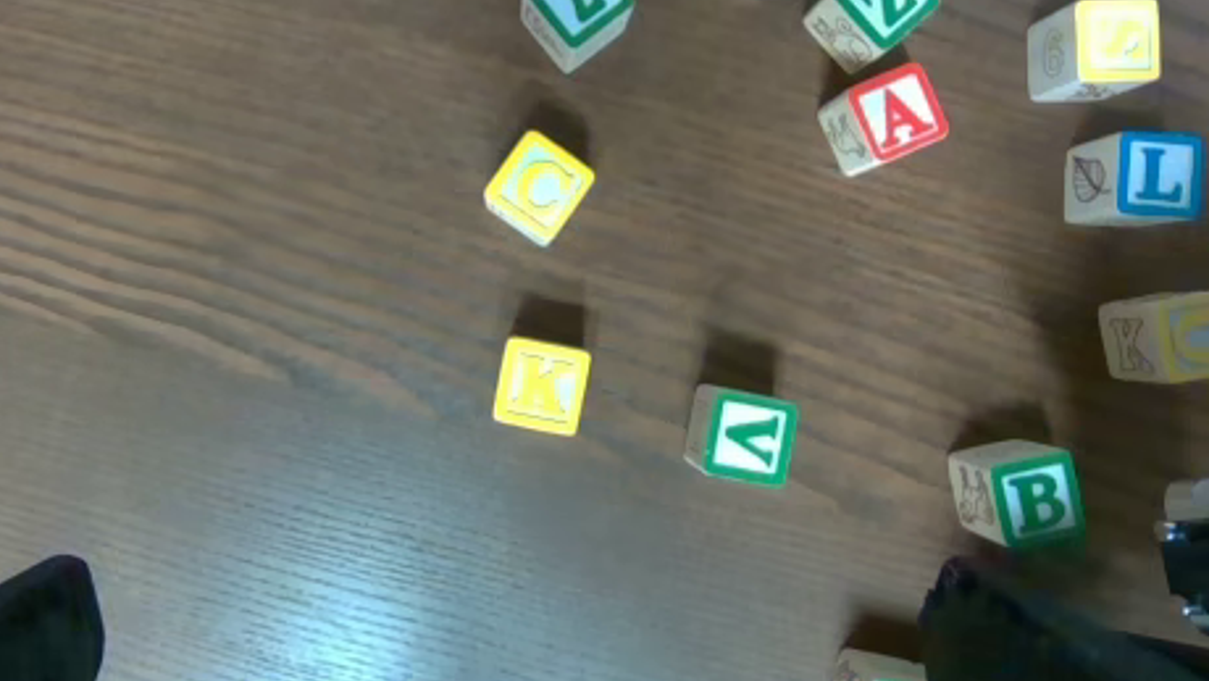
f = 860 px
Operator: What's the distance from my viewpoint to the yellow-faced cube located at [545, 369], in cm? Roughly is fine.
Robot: 30 cm.
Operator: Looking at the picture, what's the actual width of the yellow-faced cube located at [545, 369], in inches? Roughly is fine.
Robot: 1 in.
